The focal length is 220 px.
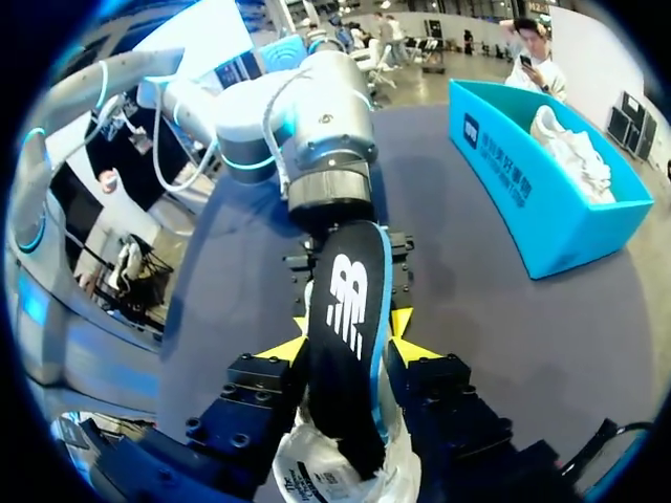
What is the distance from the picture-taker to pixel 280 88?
157 millimetres

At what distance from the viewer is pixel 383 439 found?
0.291ft

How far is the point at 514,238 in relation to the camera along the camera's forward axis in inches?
9.98

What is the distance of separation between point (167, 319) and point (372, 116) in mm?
727

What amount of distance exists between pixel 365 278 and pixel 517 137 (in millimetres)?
264

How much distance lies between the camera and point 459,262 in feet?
0.86

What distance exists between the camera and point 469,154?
0.34 m

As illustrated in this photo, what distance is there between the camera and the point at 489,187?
297 mm

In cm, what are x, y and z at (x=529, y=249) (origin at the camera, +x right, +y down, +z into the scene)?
(23.3, -1.0, 21.7)

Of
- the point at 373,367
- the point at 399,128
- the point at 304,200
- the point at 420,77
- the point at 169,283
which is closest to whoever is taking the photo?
the point at 373,367

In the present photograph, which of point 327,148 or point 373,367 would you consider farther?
point 327,148

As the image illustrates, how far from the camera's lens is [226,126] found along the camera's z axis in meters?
0.20

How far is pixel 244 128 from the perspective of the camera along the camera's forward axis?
0.673ft

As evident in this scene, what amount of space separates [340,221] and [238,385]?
0.430 feet

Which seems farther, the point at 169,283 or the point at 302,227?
the point at 169,283

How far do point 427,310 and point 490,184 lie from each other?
233 millimetres

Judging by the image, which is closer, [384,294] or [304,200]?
[384,294]

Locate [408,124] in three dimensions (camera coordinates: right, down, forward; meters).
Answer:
(0.149, -0.342, 0.477)

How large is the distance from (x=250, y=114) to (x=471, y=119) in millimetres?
343

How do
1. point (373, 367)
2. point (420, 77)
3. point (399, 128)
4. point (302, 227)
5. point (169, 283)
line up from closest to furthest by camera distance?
1. point (373, 367)
2. point (302, 227)
3. point (399, 128)
4. point (169, 283)
5. point (420, 77)

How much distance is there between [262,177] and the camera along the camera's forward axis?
0.32 m

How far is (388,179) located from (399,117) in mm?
285

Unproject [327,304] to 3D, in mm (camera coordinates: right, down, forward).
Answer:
(-12, 25, 116)
